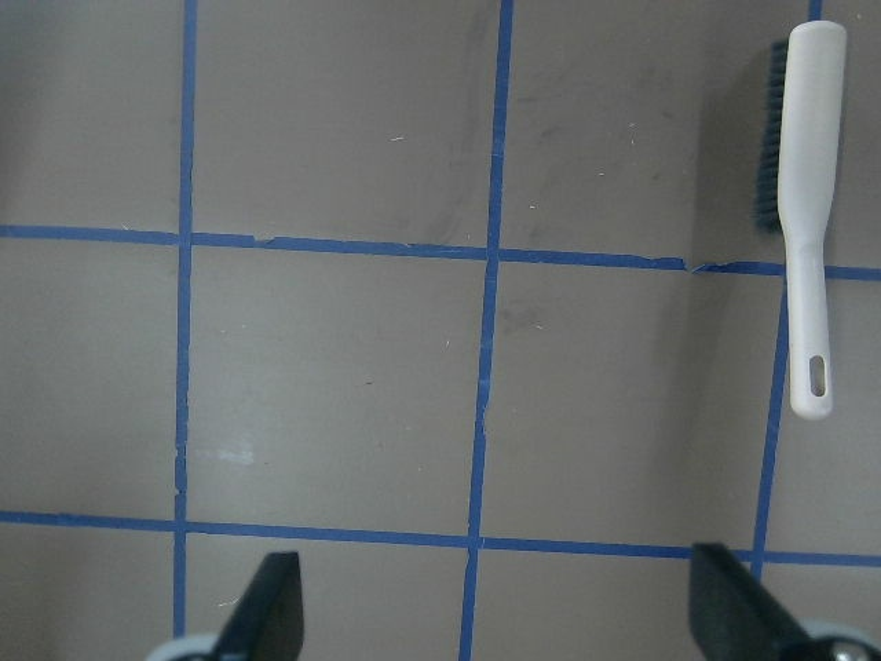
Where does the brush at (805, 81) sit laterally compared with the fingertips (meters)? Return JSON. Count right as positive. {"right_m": 0.235}
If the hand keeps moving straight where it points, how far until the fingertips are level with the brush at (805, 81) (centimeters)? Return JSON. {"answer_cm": 30.2}
